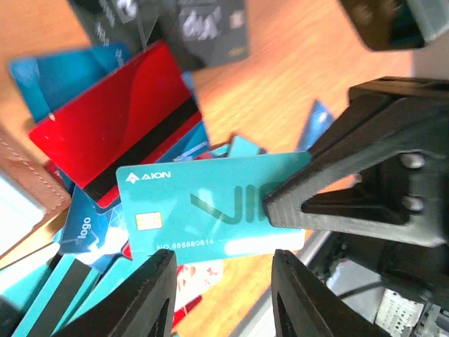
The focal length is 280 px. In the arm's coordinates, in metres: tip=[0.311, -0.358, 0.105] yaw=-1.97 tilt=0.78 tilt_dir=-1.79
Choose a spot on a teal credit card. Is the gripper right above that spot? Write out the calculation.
Teal credit card: at (197, 208)
Spot straight below the gripper: (170, 226)
Error right in the image ≈ 0.010 m
Error up in the image ≈ 0.007 m
Image right, in the arm's axes = (cos(yaw), sin(yaw)) = (cos(-1.97), sin(-1.97)) = (-0.389, -0.921)
Image up, in the arm's axes = (-sin(yaw), cos(yaw)) = (0.921, -0.389)
Move = error right × image right + error up × image up = 0.010 × (-0.389, -0.921) + 0.007 × (0.921, -0.389) = (0.003, -0.012) m
Target = tip + move = (0.311, -0.358) + (0.003, -0.012) = (0.314, -0.370) m
Length of the move = √(0.003² + (-0.012)²) = 0.012 m
Lined up (within 0.02 m)? 0.012 < 0.02, so yes
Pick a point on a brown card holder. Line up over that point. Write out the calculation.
Brown card holder: at (27, 173)
Spot straight below the gripper: (170, 226)
Error right in the image ≈ -0.040 m
Error up in the image ≈ 0.019 m
Image right, in the arm's axes = (cos(yaw), sin(yaw)) = (cos(-1.97), sin(-1.97)) = (-0.389, -0.921)
Image up, in the arm's axes = (-sin(yaw), cos(yaw)) = (0.921, -0.389)
Move = error right × image right + error up × image up = -0.040 × (-0.389, -0.921) + 0.019 × (0.921, -0.389) = (0.033, 0.029) m
Target = tip + move = (0.311, -0.358) + (0.033, 0.029) = (0.344, -0.329) m
Length of the move = √(0.033² + 0.029²) = 0.044 m
Lined up before the move (within 0.02 m)? 0.044 ≥ 0.02, so no
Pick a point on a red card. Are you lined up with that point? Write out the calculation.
Red card: at (125, 122)
Spot straight below the gripper: (170, 226)
Error right in the image ≈ 0.009 m (as if seen from straight overhead; perspective puts the point's pixel left of the landing spot)
Error up in the image ≈ 0.038 m
Image right, in the arm's axes = (cos(yaw), sin(yaw)) = (cos(-1.97), sin(-1.97)) = (-0.389, -0.921)
Image up, in the arm's axes = (-sin(yaw), cos(yaw)) = (0.921, -0.389)
Move = error right × image right + error up × image up = 0.009 × (-0.389, -0.921) + 0.038 × (0.921, -0.389) = (0.031, -0.023) m
Target = tip + move = (0.311, -0.358) + (0.031, -0.023) = (0.342, -0.381) m
Length of the move = √(0.031² + (-0.023)²) = 0.039 m
Lined up (within 0.02 m)? 0.039 ≥ 0.02, so no
